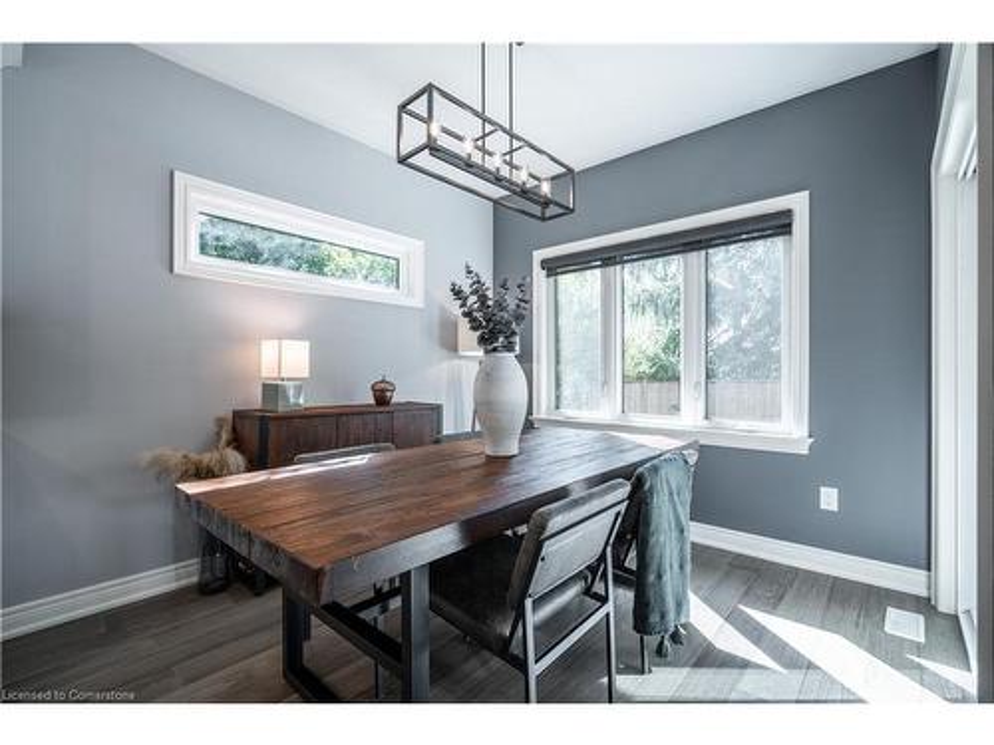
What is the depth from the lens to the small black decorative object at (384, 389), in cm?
293.4
